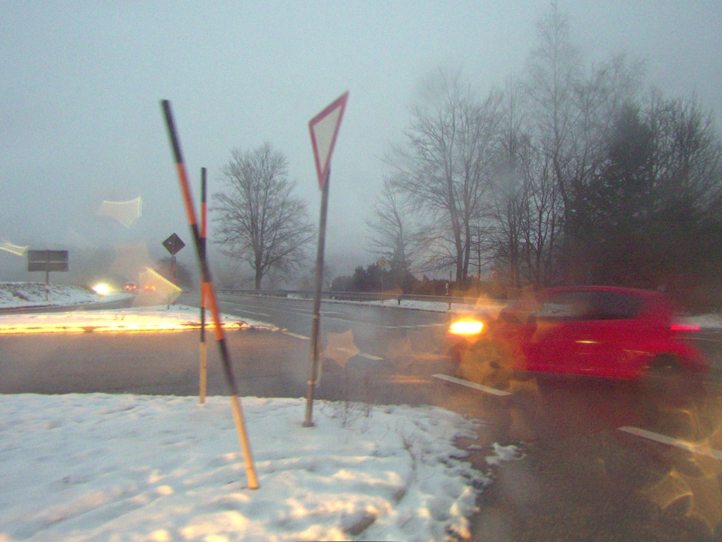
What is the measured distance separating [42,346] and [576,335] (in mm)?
8999

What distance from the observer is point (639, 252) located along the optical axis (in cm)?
2325

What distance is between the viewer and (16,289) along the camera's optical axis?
90.3 feet

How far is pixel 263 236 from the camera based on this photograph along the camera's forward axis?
162 feet

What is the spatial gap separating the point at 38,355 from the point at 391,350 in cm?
613

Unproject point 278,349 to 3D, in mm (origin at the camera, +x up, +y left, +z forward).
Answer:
(-1490, 1640, 8738)

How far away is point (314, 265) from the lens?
151 inches

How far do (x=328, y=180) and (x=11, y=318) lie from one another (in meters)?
10.3

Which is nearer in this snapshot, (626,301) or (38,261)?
(626,301)

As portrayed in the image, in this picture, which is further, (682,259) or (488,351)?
(682,259)

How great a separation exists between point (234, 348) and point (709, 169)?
83.5 feet

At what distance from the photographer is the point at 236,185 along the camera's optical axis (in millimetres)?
47350

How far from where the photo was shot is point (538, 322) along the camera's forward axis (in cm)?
669

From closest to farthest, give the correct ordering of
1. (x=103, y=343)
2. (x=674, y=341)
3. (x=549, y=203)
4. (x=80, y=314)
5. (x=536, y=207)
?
(x=674, y=341)
(x=103, y=343)
(x=80, y=314)
(x=549, y=203)
(x=536, y=207)

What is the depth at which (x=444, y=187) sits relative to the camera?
31.9 meters

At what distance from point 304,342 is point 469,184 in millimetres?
25132

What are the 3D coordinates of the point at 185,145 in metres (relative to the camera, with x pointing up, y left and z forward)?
(0.65, 0.94, 2.37)

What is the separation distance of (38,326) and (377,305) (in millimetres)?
19436

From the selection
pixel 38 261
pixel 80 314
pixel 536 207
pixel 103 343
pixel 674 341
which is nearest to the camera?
pixel 674 341

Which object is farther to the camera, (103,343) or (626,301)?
(103,343)

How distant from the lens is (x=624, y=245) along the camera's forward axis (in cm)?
2332

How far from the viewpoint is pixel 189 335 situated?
10108 mm

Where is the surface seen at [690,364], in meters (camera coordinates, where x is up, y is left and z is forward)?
(-1.20, -4.43, 6.06)
